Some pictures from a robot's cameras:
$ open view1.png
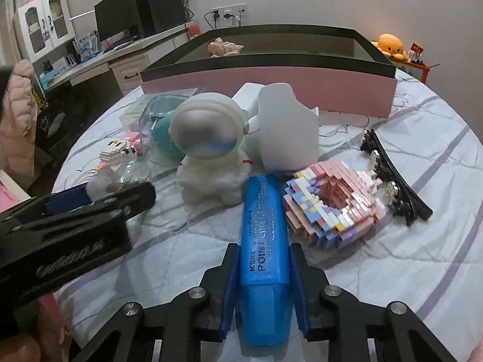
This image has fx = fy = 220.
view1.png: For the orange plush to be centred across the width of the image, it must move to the left.
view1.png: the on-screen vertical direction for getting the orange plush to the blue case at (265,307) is down
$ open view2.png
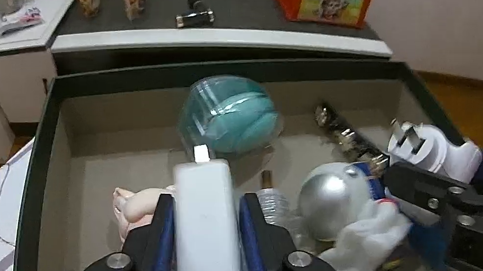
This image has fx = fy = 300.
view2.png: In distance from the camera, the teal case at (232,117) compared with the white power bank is farther.
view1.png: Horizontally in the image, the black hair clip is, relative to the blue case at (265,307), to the right.
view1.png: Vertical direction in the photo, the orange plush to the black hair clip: down.
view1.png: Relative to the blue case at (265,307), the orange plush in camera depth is farther.
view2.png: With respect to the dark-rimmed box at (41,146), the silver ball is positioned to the right in the frame.
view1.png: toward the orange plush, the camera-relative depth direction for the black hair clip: farther
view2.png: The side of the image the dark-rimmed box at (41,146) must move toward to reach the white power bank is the right.
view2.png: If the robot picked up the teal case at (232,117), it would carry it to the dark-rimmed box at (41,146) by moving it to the left in the frame.
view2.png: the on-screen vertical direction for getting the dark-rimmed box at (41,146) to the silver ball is down
